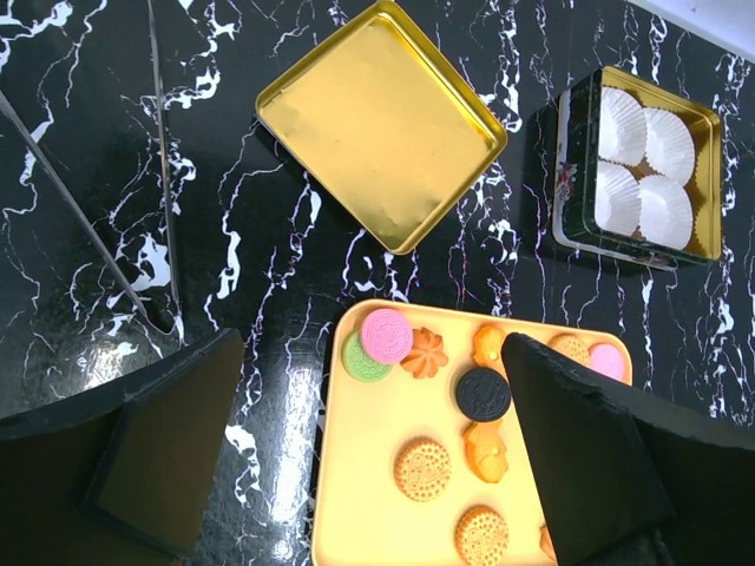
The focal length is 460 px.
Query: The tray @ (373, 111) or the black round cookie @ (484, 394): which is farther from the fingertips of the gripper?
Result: the tray
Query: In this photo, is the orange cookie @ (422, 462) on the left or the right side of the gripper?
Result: right
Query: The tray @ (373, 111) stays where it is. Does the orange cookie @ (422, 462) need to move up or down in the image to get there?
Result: up
